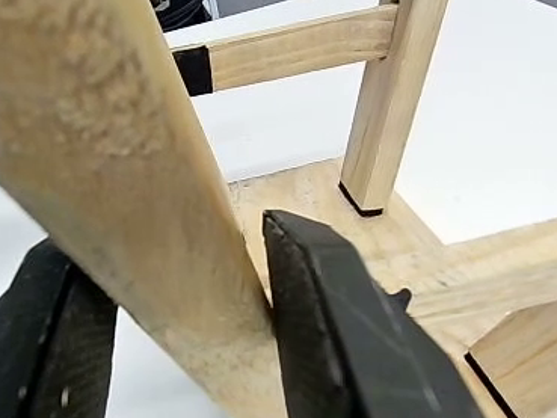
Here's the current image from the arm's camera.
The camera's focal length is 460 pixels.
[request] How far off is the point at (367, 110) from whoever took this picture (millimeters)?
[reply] roughly 271 mm
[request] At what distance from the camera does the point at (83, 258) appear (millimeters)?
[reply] roughly 61 mm
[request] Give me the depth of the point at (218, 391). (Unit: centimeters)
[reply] roughly 9.8 cm
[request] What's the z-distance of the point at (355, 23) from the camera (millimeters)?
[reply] roughly 234 mm
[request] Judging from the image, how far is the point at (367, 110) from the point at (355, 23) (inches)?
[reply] roughly 2.1 in
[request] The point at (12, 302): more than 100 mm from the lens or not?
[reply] nope
